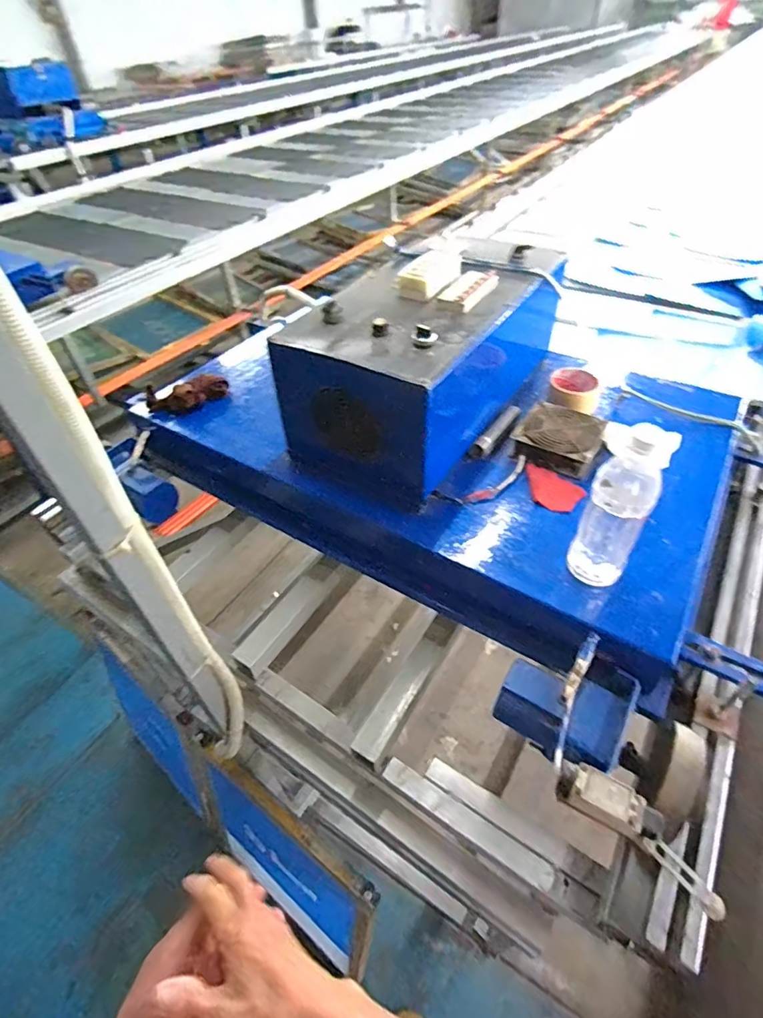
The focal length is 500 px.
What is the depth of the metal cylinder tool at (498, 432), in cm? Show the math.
Opposite edges: (519, 408), (472, 459)
Actual span across the line of sight ≈ 11.1 cm
Apparent span = √((519 − 472)² + (459 − 408)²) = 69 px
Distance from the camera = focal length × actual span ÷ apparent span = 500 × 11.1 ÷ 69 = 80.4 cm
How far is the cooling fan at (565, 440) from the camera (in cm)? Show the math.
Opposite edges: (516, 426), (600, 452)
Actual span across the line of sight ≈ 13.4 cm
Apparent span = √((600 − 516)² + (452 − 426)²) = 88 px
Distance from the camera = focal length × actual span ÷ apparent span = 500 × 13.4 ÷ 88 = 76.1 cm
